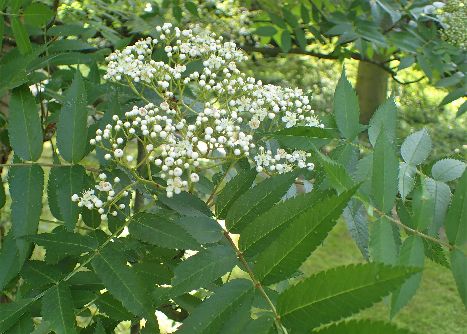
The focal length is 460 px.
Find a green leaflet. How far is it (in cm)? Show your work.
Location: (338, 293)
Endpoints: (279, 314), (420, 268)
Size in the image = √((420 − 279)² + (314 − 268)²) = 148 px
Real size ≈ 5.3 cm
Depth = focal length × real size ÷ size in the image = 460 × 5.3 ÷ 148 = 16.5 cm
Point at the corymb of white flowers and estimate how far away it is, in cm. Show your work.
Location: (202, 126)
Endpoints: (104, 77), (323, 126)
Size in the image = √((323 − 104)² + (126 − 77)²) = 224 px
Real size ≈ 12.4 cm
Depth = focal length × real size ÷ size in the image = 460 × 12.4 ÷ 224 = 25.5 cm
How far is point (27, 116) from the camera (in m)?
0.248
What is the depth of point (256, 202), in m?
0.219
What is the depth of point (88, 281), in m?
0.238
